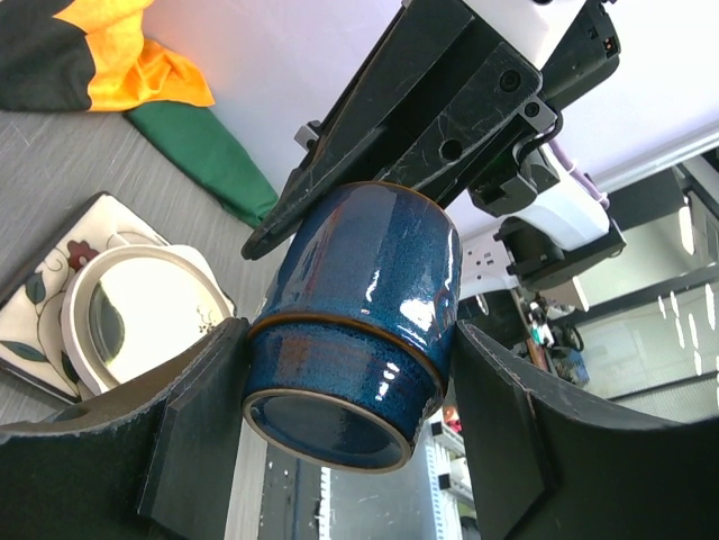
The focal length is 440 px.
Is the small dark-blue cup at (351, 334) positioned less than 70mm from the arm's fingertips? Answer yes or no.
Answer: Yes
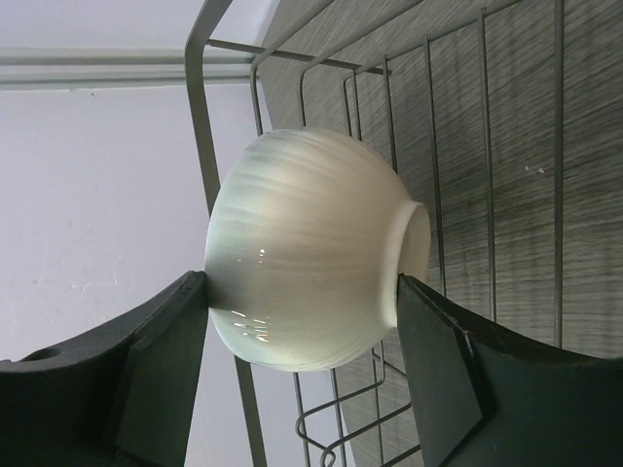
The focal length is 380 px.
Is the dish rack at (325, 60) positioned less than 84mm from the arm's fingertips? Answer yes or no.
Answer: No
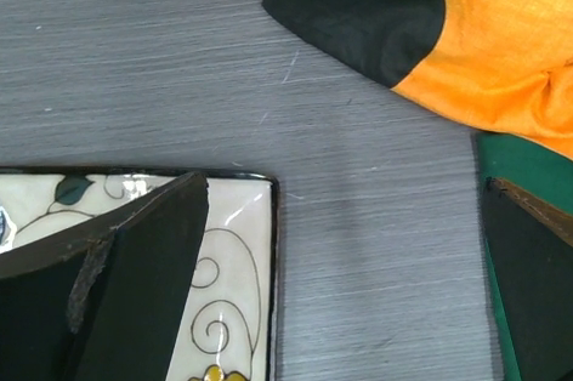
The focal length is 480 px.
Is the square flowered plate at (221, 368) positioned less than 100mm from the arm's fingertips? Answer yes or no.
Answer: No
